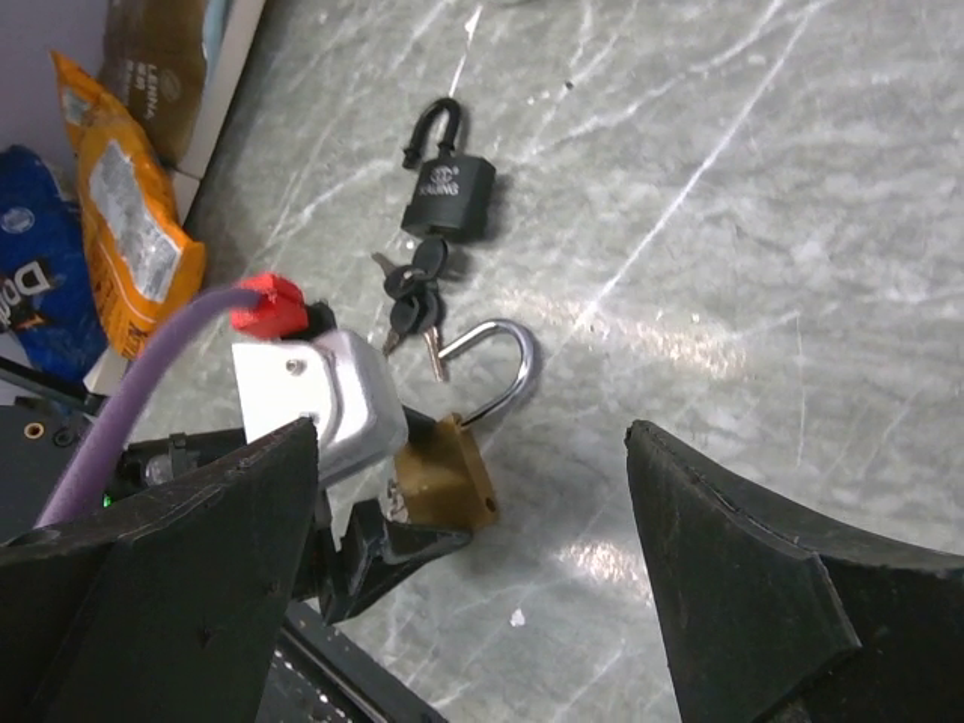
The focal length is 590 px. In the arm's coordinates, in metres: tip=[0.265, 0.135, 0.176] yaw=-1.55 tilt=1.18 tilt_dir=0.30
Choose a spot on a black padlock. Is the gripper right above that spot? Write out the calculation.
Black padlock: at (454, 189)
Going straight down, the gripper lands at: (679, 462)
Error right in the image: about -0.116 m
Error up in the image: about 0.164 m
Image right, in the arm's axes = (cos(yaw), sin(yaw)) = (cos(-1.55), sin(-1.55)) = (0.021, -1.000)
Image up, in the arm's axes = (-sin(yaw), cos(yaw)) = (1.000, 0.021)
Move = error right * image right + error up * image up = -0.116 * (0.021, -1.000) + 0.164 * (1.000, 0.021) = (0.162, 0.119) m
New position = tip + move = (0.265, 0.135) + (0.162, 0.119) = (0.427, 0.254) m
Length of the move = sqrt(0.162^2 + 0.119^2) = 0.201 m
Lined up (within 0.02 m)? 0.201 >= 0.02, so no
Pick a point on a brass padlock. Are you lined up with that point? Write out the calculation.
Brass padlock: at (443, 481)
Going straight down, the gripper lands at: (679, 462)
Error right in the image: about -0.128 m
Error up in the image: about -0.008 m
Image right, in the arm's axes = (cos(yaw), sin(yaw)) = (cos(-1.55), sin(-1.55)) = (0.021, -1.000)
Image up, in the arm's axes = (-sin(yaw), cos(yaw)) = (1.000, 0.021)
Move = error right * image right + error up * image up = -0.128 * (0.021, -1.000) + (-0.008) * (1.000, 0.021) = (-0.011, 0.128) m
New position = tip + move = (0.265, 0.135) + (-0.011, 0.128) = (0.254, 0.263) m
Length of the move = sqrt((-0.011)^2 + 0.128^2) = 0.128 m
Lined up (within 0.02 m)? 0.128 >= 0.02, so no
